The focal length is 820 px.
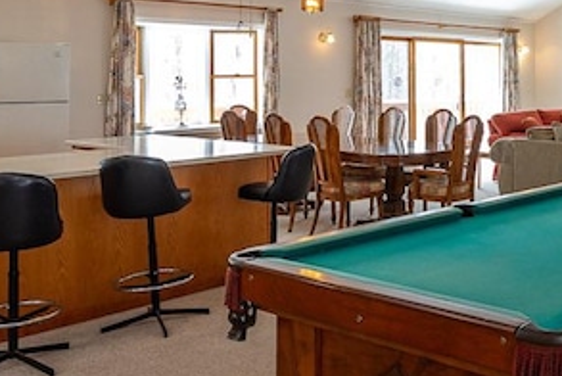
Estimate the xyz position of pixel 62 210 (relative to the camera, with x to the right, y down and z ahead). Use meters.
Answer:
(-1.28, 0.14, 4.97)

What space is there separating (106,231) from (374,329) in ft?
10.5

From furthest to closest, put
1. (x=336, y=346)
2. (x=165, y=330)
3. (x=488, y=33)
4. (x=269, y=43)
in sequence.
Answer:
(x=488, y=33) → (x=269, y=43) → (x=165, y=330) → (x=336, y=346)

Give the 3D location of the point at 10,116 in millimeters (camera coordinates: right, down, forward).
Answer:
(-2403, -631, 7645)

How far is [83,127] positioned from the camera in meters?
9.23

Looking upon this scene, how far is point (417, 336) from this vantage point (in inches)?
86.7

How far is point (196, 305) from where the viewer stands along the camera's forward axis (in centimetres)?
538

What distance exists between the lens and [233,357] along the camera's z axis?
14.2 feet

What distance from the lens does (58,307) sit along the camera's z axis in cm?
491

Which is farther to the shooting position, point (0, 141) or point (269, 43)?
point (269, 43)

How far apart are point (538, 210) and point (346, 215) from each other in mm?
4009

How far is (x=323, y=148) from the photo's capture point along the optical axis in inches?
305

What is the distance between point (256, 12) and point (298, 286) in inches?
336

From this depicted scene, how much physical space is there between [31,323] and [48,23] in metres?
5.09

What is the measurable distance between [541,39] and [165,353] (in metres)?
12.6

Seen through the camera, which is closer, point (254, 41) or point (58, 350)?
point (58, 350)

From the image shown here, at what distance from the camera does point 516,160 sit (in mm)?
8661

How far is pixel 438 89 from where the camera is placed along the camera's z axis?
13808mm

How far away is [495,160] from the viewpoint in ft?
29.6

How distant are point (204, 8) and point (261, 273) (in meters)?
7.86

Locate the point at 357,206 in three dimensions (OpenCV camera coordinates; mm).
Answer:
(902, 216, 9598)

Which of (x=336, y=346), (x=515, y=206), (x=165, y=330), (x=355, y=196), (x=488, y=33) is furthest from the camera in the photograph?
(x=488, y=33)

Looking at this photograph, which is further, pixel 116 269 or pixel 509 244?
pixel 116 269
